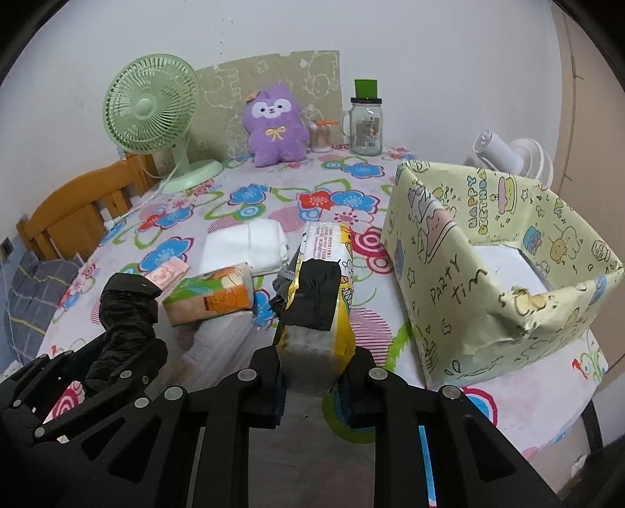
The real width of the yellow cartoon tissue pack near <315, 337> is roughly 2.4 centimetres.
In this image, the depth of the yellow cartoon tissue pack near <315, 337> is roughly 7.6 centimetres.
